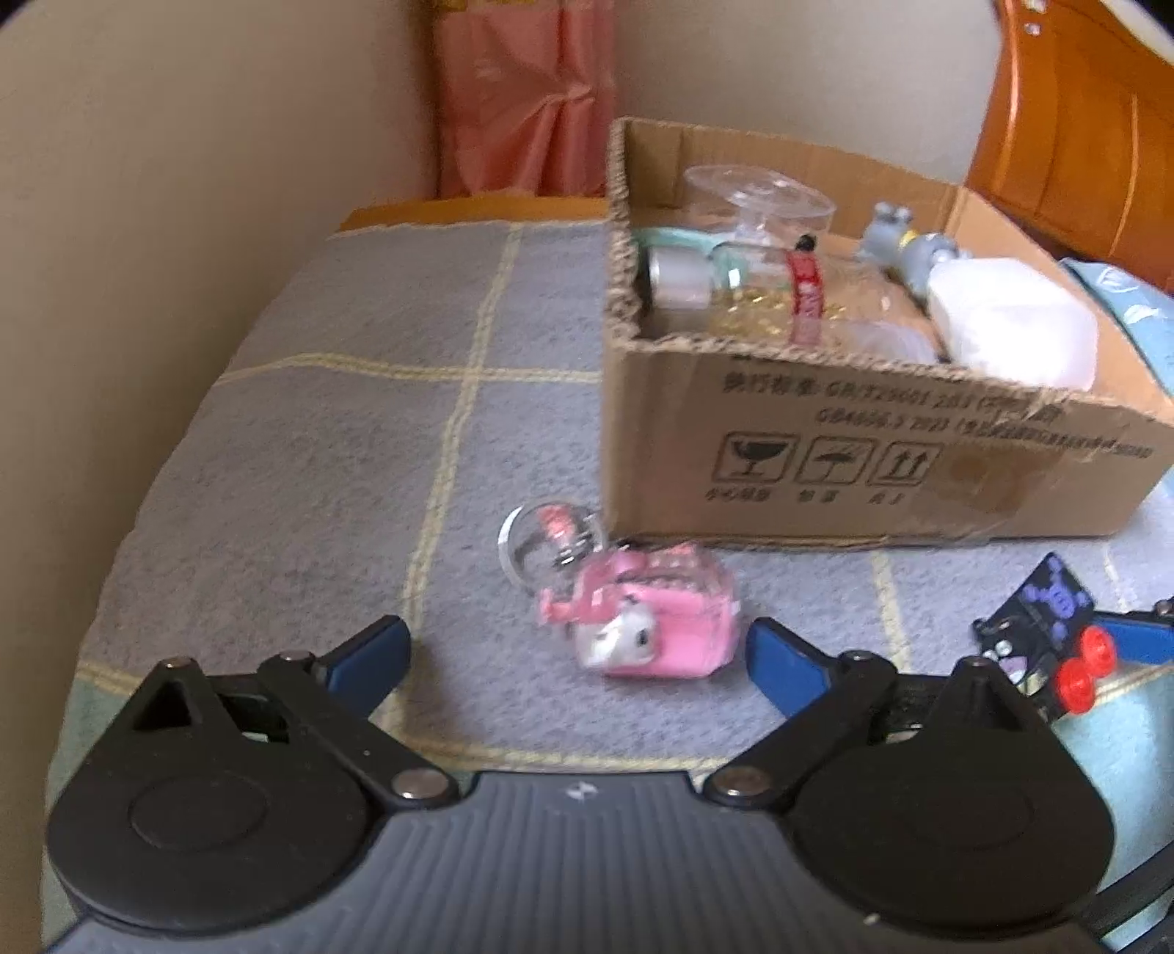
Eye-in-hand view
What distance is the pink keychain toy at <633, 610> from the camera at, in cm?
13.4
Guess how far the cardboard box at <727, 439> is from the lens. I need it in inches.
5.2
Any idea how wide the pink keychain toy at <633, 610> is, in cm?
3.4
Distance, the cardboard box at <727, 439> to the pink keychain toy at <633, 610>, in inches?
1.9
